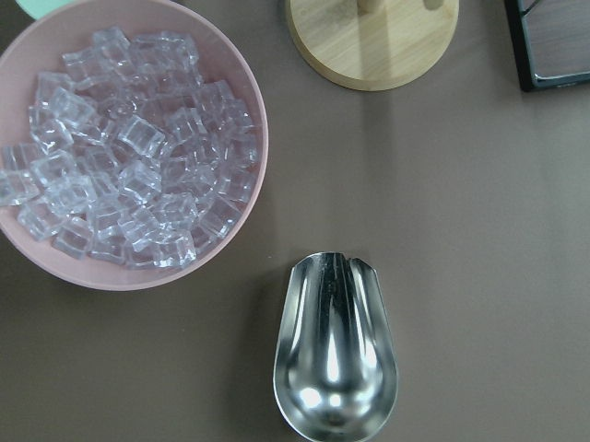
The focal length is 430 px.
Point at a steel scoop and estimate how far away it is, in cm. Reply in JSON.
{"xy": [335, 379], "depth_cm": 34.8}
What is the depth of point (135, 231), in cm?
31.5
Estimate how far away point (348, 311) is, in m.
0.360
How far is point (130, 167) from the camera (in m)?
0.328
